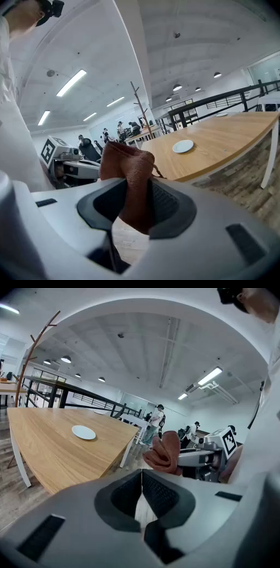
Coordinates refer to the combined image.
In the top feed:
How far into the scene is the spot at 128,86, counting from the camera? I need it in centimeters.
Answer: 415.9 centimeters.
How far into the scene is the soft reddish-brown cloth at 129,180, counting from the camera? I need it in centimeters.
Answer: 9.5 centimeters.
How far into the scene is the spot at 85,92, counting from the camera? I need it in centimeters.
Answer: 330.2 centimeters.
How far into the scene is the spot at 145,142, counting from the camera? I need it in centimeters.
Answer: 99.0 centimeters.
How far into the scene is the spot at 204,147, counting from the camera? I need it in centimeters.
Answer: 35.7 centimeters.
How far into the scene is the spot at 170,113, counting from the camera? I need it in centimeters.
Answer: 103.0 centimeters.
